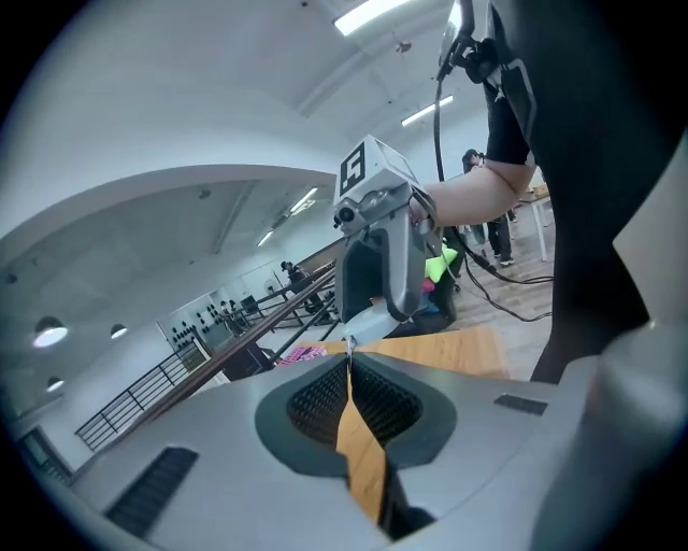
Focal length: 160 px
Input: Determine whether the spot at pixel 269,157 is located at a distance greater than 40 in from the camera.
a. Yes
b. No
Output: a
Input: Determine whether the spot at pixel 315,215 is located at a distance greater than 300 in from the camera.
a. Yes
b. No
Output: b
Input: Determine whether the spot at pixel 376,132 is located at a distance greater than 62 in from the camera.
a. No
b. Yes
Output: b
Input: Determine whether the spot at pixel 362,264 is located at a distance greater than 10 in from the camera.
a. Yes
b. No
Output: b
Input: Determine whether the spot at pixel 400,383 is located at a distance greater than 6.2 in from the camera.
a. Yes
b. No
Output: b
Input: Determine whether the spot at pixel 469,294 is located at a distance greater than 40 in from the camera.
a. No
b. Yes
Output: b
